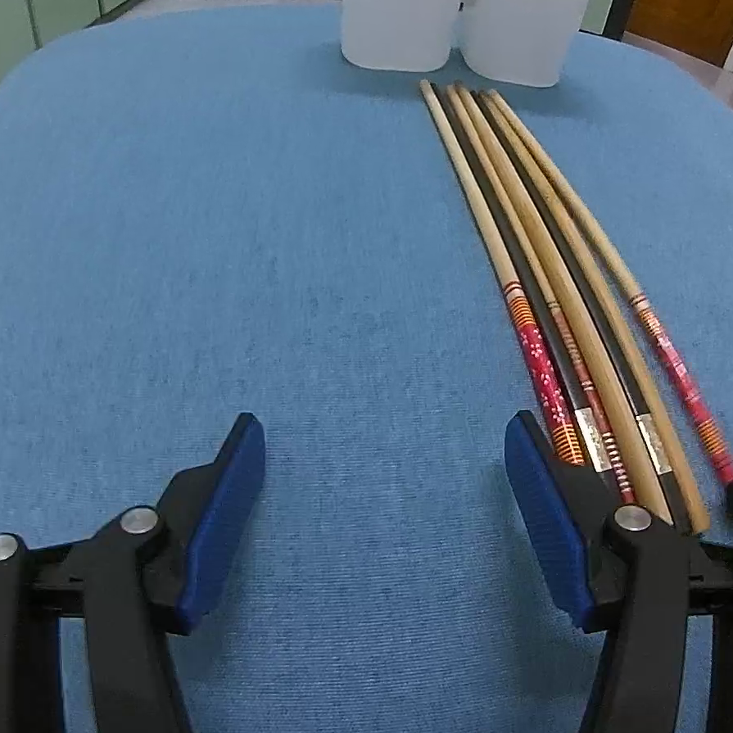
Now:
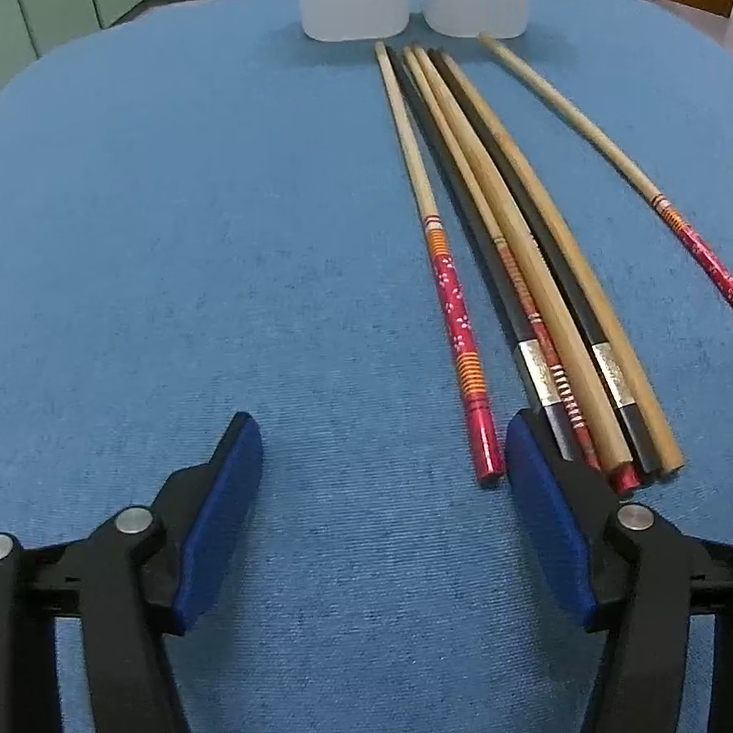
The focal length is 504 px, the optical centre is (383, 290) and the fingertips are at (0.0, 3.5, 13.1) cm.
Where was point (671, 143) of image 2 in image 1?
[691, 213]
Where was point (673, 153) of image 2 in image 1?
[693, 224]
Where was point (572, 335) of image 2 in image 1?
[623, 405]
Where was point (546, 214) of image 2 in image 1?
[593, 280]
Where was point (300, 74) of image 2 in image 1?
[338, 100]
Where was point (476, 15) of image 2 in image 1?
[516, 61]
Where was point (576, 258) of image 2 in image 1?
[621, 328]
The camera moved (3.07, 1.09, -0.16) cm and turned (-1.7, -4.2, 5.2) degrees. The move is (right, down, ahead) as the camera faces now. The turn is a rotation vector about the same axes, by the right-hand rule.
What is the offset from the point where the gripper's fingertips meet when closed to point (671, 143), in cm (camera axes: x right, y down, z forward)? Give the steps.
Match in image 1: (691, 213)
Lens distortion: too large to triangulate
Depth ≈ 21.2 cm
Right of the camera ≈ 14.3 cm
Down from the camera ≈ -7.3 cm
From the fingertips = (right, down, depth) - fingertips = (14.3, -7.3, 21.2) - (0.0, 3.5, 13.1) = (14.3, -10.8, 8.1) cm
Between the fingers? no
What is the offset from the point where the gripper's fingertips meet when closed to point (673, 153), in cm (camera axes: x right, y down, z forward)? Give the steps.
Match in image 1: (693, 224)
Lens distortion: too large to triangulate
Depth ≈ 20.6 cm
Right of the camera ≈ 13.9 cm
Down from the camera ≈ -6.6 cm
From the fingertips = (right, down, depth) - fingertips = (13.9, -6.6, 20.6) - (0.0, 3.5, 13.1) = (13.9, -10.1, 7.5) cm
Between the fingers? no
